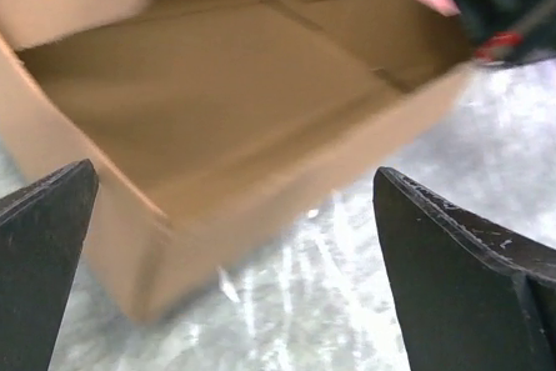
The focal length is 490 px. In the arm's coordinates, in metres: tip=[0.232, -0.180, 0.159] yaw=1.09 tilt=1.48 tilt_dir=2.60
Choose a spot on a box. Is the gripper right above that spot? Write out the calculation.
Box: pixel (174, 6)
Going straight down, the gripper lands at: (95, 281)
Gap right in the picture ~ 0.014 m
Gap up in the picture ~ 0.191 m
Picture right, in the arm's axes = (cos(yaw), sin(yaw)) = (cos(1.09), sin(1.09)) = (0.462, 0.887)
Picture up, in the arm's axes = (-sin(yaw), cos(yaw)) = (-0.887, 0.462)
Move = gap right * picture right + gap up * picture up = 0.014 * (0.462, 0.887) + 0.191 * (-0.887, 0.462) = (-0.163, 0.101) m
Goal = tip + move = (0.232, -0.180) + (-0.163, 0.101) = (0.069, -0.079) m
Distance to move = sqrt((-0.163)**2 + 0.101**2) = 0.192 m
Lined up (within 0.02 m)? 0.192 >= 0.02, so no
